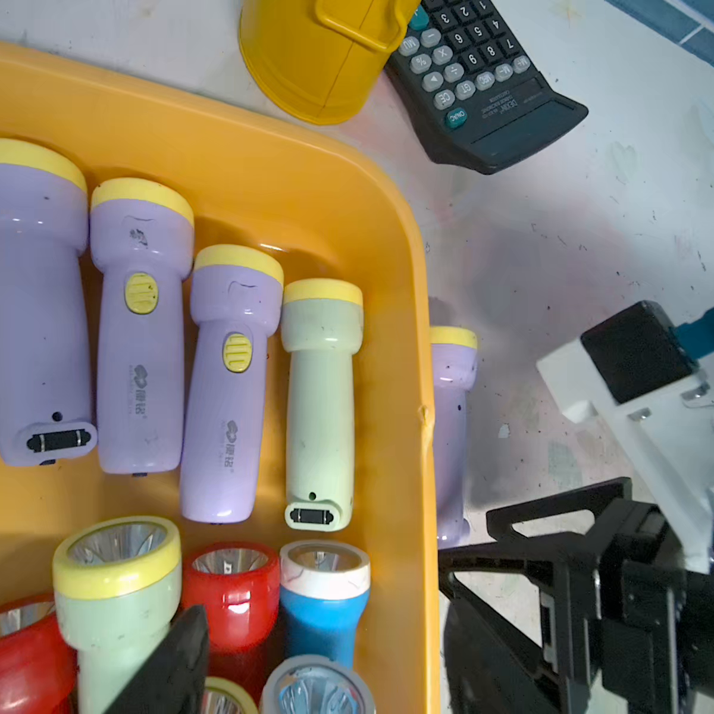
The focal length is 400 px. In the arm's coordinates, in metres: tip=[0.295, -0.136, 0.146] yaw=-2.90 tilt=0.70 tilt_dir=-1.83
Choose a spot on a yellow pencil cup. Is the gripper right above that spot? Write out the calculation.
Yellow pencil cup: pixel (312, 55)
Going straight down, the gripper lands at: (247, 527)
Error right in the picture: about 0.028 m
Error up in the picture: about 0.228 m
Picture right, in the arm's axes = (cos(yaw), sin(yaw)) = (cos(-2.90), sin(-2.90)) = (-0.971, -0.239)
Picture up, in the arm's axes = (-sin(yaw), cos(yaw)) = (0.239, -0.971)
Move = error right * picture right + error up * picture up = 0.028 * (-0.971, -0.239) + 0.228 * (0.239, -0.971) = (0.027, -0.228) m
New position = tip + move = (0.295, -0.136) + (0.027, -0.228) = (0.322, -0.364) m
Distance to move = sqrt(0.027^2 + (-0.228)^2) = 0.230 m
Lined up (within 0.02 m)? 0.230 >= 0.02, so no
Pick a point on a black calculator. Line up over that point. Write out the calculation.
Black calculator: pixel (478, 80)
Going straight down, the gripper lands at: (247, 527)
Error right in the picture: about 0.157 m
Error up in the picture: about 0.270 m
Picture right, in the arm's axes = (cos(yaw), sin(yaw)) = (cos(-2.90), sin(-2.90)) = (-0.971, -0.239)
Picture up, in the arm's axes = (-sin(yaw), cos(yaw)) = (0.239, -0.971)
Move = error right * picture right + error up * picture up = 0.157 * (-0.971, -0.239) + 0.270 * (0.239, -0.971) = (-0.088, -0.300) m
New position = tip + move = (0.295, -0.136) + (-0.088, -0.300) = (0.207, -0.436) m
Distance to move = sqrt((-0.088)^2 + (-0.300)^2) = 0.313 m
Lined up already (within 0.02 m)? 0.313 >= 0.02, so no
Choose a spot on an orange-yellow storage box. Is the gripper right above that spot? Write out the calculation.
Orange-yellow storage box: pixel (391, 204)
Going straight down, the gripper lands at: (247, 527)
Error right in the picture: about 0.058 m
Error up in the picture: about 0.141 m
Picture right, in the arm's axes = (cos(yaw), sin(yaw)) = (cos(-2.90), sin(-2.90)) = (-0.971, -0.239)
Picture up, in the arm's axes = (-sin(yaw), cos(yaw)) = (0.239, -0.971)
Move = error right * picture right + error up * picture up = 0.058 * (-0.971, -0.239) + 0.141 * (0.239, -0.971) = (-0.023, -0.151) m
New position = tip + move = (0.295, -0.136) + (-0.023, -0.151) = (0.272, -0.287) m
Distance to move = sqrt((-0.023)^2 + (-0.151)^2) = 0.153 m
Lined up (within 0.02 m)? 0.153 >= 0.02, so no
